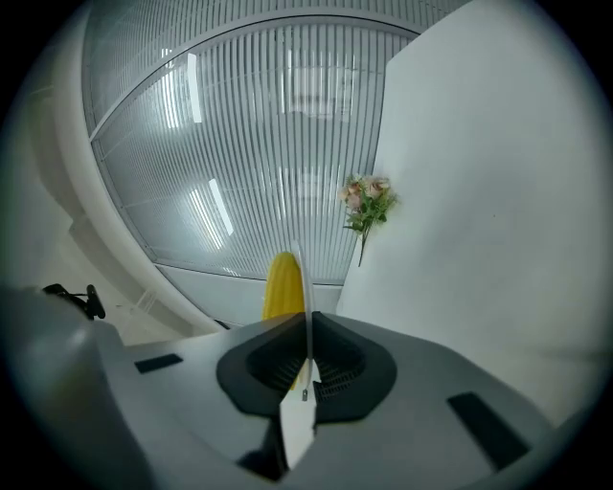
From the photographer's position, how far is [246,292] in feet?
3.171

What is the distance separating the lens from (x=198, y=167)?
1.417ft

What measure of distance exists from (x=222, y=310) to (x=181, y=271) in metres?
0.664

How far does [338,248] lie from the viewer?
638 mm

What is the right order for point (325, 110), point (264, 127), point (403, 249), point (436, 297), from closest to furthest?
point (436, 297), point (403, 249), point (325, 110), point (264, 127)

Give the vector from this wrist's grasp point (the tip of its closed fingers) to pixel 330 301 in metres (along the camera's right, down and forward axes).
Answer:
(0.161, 0.347, 0.834)

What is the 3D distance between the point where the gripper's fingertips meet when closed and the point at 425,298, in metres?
0.185

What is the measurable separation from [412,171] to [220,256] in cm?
89.6

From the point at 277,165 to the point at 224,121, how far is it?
0.230m

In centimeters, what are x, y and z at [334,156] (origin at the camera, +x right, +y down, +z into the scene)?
(8.1, -26.6, 40.0)

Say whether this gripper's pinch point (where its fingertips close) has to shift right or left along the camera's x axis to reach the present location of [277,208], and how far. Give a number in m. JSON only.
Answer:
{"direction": "left", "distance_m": 0.111}

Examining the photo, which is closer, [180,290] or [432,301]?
[432,301]

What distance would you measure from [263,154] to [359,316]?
0.619 m

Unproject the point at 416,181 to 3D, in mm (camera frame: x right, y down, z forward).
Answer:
(179, -103, 197)

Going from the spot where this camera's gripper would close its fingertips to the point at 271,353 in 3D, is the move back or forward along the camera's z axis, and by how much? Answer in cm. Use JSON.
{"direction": "back", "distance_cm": 4.3}

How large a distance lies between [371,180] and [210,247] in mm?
815

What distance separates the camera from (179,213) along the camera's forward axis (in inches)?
22.73

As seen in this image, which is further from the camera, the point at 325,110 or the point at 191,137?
the point at 191,137

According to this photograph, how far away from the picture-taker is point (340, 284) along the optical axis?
802 millimetres

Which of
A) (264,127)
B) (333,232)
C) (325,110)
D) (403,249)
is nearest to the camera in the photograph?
(403,249)

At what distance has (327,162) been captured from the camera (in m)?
0.414

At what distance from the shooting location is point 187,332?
211.0 cm

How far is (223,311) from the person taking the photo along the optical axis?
1.349 meters

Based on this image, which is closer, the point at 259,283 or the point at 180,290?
the point at 259,283

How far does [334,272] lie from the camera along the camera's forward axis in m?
0.744

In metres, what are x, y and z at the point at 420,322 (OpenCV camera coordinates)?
(0.164, 0.115, 0.164)

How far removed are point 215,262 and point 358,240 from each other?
817 millimetres
